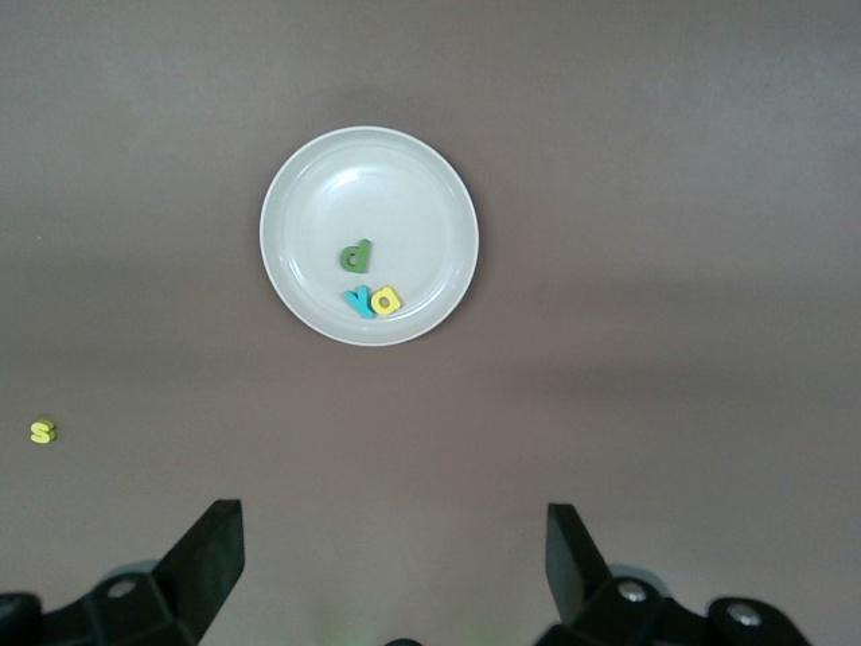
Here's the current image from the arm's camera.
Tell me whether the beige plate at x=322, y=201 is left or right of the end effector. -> left
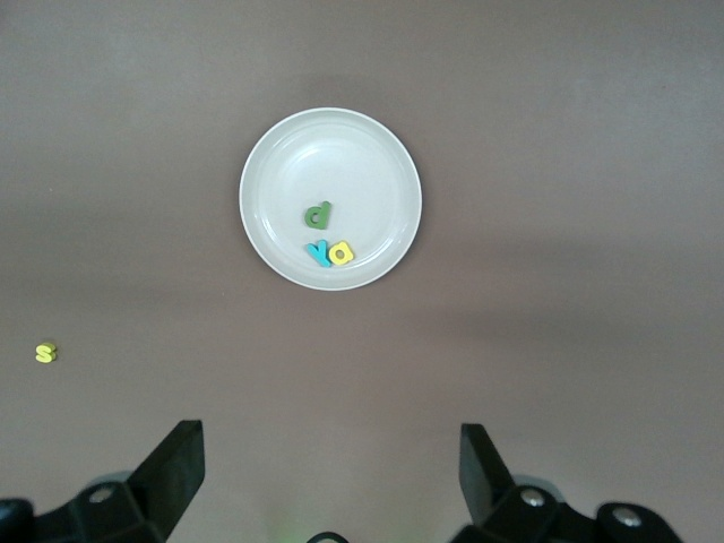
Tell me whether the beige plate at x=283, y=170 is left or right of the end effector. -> left
